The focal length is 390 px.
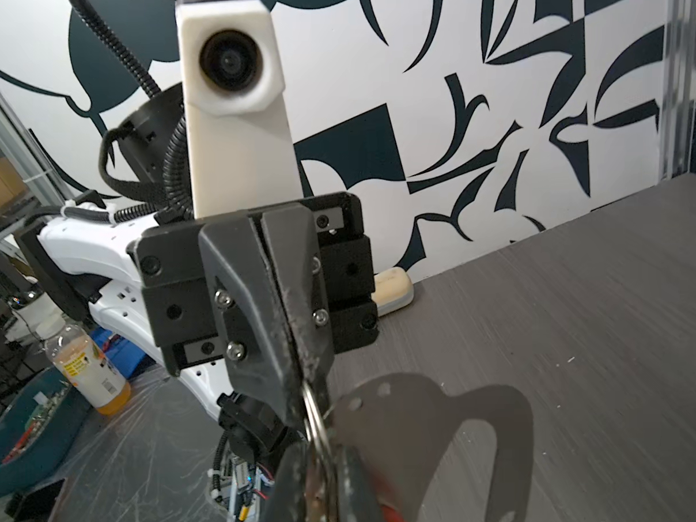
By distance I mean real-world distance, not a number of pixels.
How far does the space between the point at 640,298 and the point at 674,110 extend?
1.220ft

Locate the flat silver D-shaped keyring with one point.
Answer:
(405,432)

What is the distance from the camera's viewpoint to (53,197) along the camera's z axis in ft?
1.93

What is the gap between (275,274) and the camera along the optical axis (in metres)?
0.13

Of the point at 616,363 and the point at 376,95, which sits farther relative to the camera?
the point at 376,95

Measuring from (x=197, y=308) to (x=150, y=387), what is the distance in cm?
67.3

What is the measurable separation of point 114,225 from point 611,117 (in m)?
0.80

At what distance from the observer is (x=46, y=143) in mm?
573

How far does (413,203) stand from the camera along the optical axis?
726mm

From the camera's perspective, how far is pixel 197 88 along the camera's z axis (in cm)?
13.0

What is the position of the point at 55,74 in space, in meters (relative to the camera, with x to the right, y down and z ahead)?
(-0.432, -0.259, 0.530)

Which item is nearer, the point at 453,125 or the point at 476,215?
the point at 453,125

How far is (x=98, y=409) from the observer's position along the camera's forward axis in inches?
27.18

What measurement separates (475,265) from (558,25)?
0.38 meters

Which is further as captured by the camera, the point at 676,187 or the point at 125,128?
the point at 676,187

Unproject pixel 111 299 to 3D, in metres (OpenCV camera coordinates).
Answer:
(-0.278, 0.041, 0.437)

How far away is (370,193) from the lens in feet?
2.31

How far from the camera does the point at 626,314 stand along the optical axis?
0.53 m
